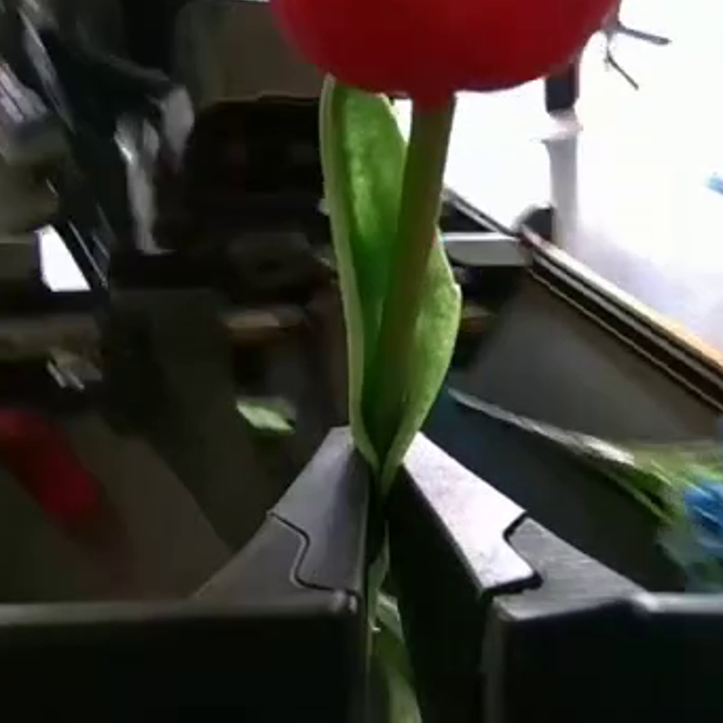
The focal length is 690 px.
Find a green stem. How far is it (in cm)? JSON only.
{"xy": [432, 117], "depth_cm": 7.7}
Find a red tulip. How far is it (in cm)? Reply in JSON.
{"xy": [423, 28], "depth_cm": 6.8}
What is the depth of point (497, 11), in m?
0.07
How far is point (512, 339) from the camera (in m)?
0.69
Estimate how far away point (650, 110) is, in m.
2.60
